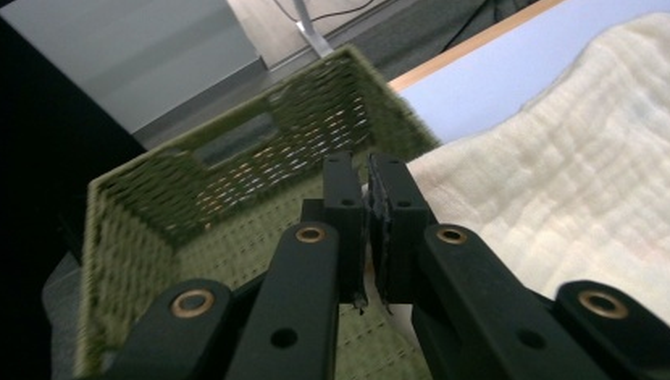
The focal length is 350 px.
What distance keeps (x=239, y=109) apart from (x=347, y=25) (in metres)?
1.598

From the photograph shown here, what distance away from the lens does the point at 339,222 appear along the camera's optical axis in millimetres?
85

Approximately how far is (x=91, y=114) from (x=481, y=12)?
1.545 meters

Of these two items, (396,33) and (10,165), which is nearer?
(10,165)

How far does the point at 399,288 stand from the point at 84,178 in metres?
1.247

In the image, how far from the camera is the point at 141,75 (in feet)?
4.679

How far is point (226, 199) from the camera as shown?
0.380 metres

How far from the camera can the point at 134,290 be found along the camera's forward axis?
28.6cm

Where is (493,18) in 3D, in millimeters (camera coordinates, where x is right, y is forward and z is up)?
(677, 1485, 732)

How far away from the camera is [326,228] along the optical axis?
8.0 centimetres

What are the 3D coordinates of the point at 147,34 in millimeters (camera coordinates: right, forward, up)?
(-719, 1344, 596)

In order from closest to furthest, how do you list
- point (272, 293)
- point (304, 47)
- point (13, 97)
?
point (272, 293), point (13, 97), point (304, 47)

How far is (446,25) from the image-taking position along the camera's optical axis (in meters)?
1.527

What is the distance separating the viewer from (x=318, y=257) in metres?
0.070

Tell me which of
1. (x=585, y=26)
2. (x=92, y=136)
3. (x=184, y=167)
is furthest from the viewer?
(x=92, y=136)

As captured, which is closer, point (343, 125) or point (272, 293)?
point (272, 293)

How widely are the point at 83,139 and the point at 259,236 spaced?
945 millimetres

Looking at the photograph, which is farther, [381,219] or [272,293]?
[381,219]

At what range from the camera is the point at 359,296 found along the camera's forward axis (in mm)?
89

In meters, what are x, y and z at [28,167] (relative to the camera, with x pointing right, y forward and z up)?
(-0.838, 0.956, 0.062)

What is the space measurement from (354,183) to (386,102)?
0.190 m

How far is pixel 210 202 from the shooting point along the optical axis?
0.374 m

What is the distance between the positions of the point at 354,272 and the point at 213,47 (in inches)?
63.99
